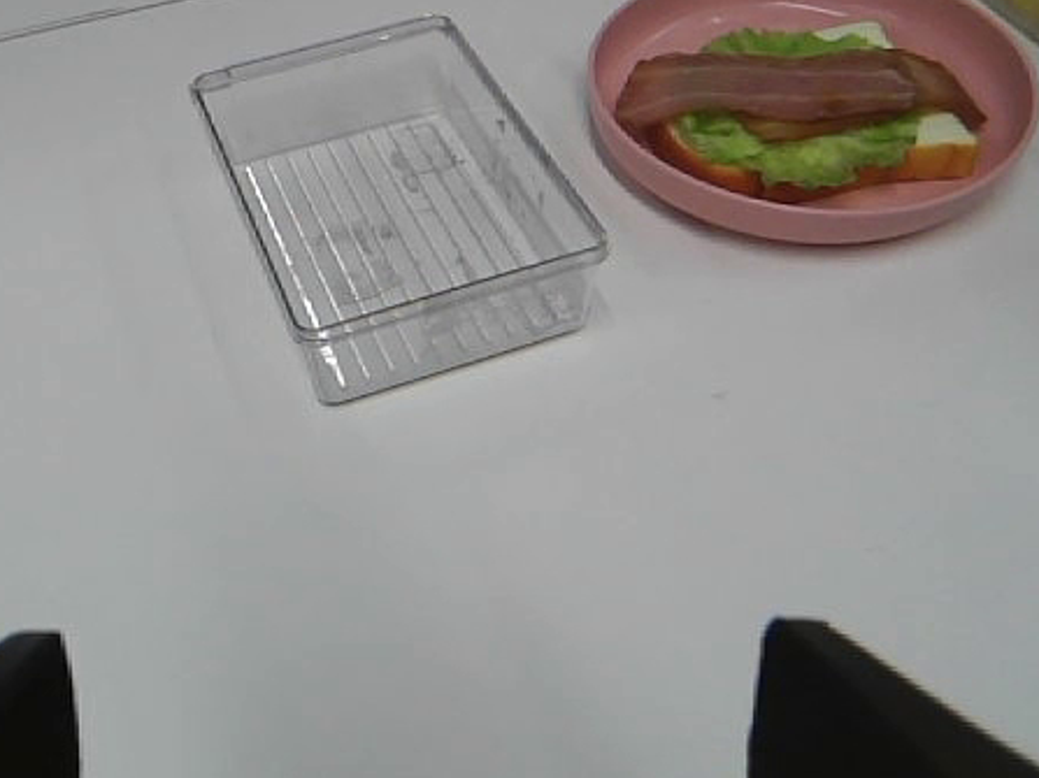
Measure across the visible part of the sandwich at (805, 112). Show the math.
Physical span ≈ 16.5 cm
Edge pixels: (622, 124), (974, 102)
Span in pixels = sqrt((974 - 622)^2 + (124 - 102)^2) = 353 px
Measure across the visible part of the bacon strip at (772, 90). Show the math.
Physical span ≈ 15.7 cm
Edge pixels: (621, 94), (958, 87)
Span in pixels = sqrt((958 - 621)^2 + (94 - 87)^2) = 337 px
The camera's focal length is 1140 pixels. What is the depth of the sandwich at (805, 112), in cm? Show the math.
Distance = focal length * physical span / span in pixels = 1140 * 16.5 / 353 = 53.3 cm
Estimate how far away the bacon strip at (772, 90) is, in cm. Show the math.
Distance = focal length * physical span / span in pixels = 1140 * 15.7 / 337 = 53.1 cm
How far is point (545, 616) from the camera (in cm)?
40.4
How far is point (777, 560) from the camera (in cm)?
41.4
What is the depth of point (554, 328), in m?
0.490
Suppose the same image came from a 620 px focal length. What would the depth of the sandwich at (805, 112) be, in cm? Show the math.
Distance = focal length * physical span / span in pixels = 620 * 16.5 / 353 = 29.0 cm
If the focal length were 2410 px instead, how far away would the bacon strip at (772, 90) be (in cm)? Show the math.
Distance = focal length * physical span / span in pixels = 2410 * 15.7 / 337 = 112.3 cm
